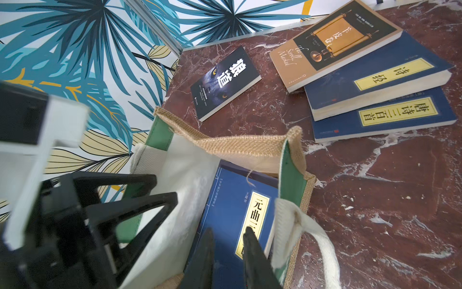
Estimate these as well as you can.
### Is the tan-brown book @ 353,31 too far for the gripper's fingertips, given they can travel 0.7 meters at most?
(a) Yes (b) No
b

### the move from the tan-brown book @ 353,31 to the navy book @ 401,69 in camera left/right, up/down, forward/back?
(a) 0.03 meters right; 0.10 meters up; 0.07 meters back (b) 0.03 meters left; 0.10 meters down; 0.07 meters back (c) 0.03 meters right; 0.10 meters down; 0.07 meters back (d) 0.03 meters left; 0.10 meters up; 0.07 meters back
c

